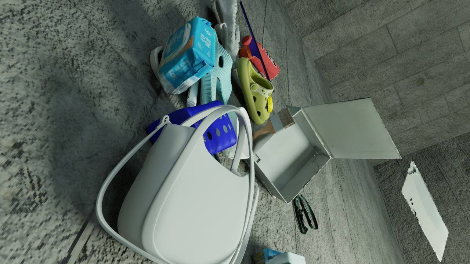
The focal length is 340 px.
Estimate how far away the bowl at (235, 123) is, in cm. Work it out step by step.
Edges: (237, 107), (232, 159)
Real size ≈ 10.4 cm
Apparent size = √((237 − 232)² + (159 − 107)²) = 52 px
Distance from the camera = focal length × real size ÷ apparent size = 340 × 10.4 ÷ 52 = 68.0 cm
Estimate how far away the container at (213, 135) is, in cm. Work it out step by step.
Edges: (151, 142), (231, 123)
Real size ≈ 13.1 cm
Apparent size = √((231 − 151)² + (142 − 123)²) = 82 px
Distance from the camera = focal length × real size ÷ apparent size = 340 × 13.1 ÷ 82 = 54.3 cm
